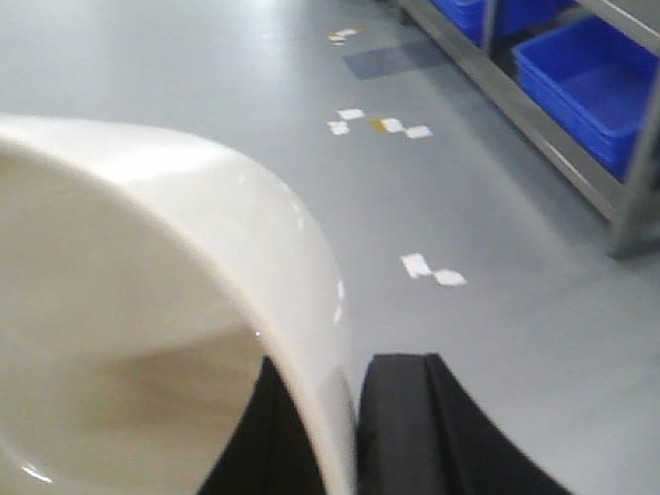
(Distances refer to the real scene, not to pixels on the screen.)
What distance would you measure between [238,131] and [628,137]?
3.345 feet

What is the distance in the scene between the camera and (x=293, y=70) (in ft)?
6.772

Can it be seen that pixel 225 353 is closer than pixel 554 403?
Yes

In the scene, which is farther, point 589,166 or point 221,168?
point 589,166

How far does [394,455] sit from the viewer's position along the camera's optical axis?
92mm

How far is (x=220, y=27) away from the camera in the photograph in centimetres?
230.1

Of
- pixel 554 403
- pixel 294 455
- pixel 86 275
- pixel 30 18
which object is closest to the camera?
pixel 294 455

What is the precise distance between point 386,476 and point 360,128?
1.766 meters

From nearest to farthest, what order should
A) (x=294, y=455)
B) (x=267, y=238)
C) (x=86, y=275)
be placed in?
(x=294, y=455) → (x=267, y=238) → (x=86, y=275)

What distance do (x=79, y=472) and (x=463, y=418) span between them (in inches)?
4.83

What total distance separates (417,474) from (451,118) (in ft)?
5.959

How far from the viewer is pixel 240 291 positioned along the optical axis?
9.0cm

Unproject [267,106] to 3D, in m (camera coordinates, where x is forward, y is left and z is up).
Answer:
(1.912, 0.186, 0.422)

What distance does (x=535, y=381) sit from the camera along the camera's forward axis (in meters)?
1.214

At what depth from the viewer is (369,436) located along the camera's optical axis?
3.85 inches

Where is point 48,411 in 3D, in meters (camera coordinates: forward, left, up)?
(0.174, 0.074, -0.043)

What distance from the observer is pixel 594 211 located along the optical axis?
1.540 meters

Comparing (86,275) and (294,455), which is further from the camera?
(86,275)

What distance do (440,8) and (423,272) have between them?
1.062 m

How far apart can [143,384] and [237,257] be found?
9.4cm

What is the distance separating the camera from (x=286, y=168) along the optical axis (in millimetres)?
1701

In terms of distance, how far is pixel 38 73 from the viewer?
210.5 cm

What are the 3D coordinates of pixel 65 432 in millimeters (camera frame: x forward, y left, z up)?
(175, 69, -49)
